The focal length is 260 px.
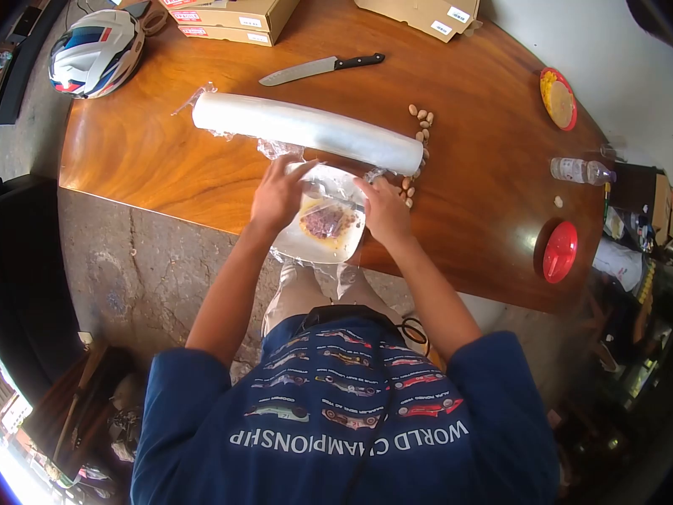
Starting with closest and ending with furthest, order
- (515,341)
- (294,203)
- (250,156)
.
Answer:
(515,341) < (294,203) < (250,156)

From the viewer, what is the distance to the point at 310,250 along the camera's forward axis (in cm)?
63.0

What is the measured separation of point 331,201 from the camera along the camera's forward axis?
1.977 feet

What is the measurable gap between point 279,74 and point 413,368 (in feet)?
2.19

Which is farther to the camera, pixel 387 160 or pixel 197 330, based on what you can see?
pixel 387 160

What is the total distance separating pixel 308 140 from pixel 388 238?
0.853ft

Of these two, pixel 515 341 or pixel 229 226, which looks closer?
pixel 515 341

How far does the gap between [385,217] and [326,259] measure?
0.22m

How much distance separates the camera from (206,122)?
1.521 feet

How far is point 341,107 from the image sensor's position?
557mm

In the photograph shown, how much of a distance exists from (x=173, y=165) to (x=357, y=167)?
18.54 inches

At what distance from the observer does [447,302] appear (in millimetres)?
404

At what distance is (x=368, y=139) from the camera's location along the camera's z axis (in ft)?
1.64

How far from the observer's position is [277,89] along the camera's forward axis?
0.53 m

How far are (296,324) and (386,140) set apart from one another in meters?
0.44

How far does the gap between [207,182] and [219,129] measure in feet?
0.47

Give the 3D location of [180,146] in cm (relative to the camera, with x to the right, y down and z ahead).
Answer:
(-39.8, -27.1, 53.4)

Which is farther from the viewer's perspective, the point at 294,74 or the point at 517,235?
the point at 517,235

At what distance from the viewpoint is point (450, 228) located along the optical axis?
2.200 feet

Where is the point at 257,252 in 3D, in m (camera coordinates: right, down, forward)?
(-0.131, 0.001, 0.420)

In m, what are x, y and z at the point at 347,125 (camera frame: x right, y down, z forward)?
(0.022, -0.262, 0.492)

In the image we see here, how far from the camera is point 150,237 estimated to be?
1.40m

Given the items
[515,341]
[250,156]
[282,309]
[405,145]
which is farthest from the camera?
[282,309]
